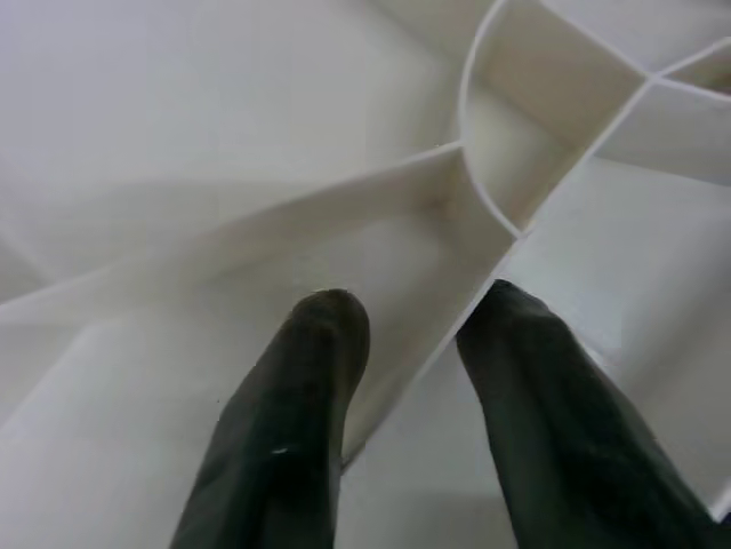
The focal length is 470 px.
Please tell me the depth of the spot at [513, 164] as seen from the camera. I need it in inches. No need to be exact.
5
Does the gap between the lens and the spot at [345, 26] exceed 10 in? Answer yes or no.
No.
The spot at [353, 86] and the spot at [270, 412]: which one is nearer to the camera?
spot at [270, 412]
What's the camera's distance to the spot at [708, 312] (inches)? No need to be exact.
4
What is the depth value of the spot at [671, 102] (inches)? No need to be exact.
4
